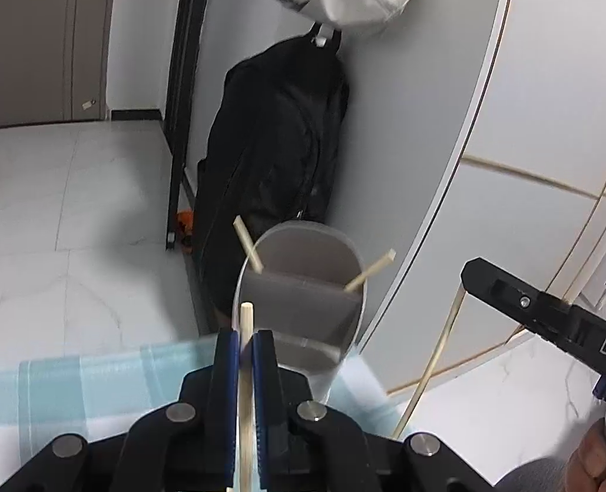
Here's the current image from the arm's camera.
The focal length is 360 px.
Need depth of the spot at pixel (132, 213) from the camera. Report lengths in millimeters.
1255 mm
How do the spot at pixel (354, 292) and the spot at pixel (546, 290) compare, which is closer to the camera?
the spot at pixel (354, 292)
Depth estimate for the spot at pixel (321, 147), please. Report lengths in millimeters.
448 mm
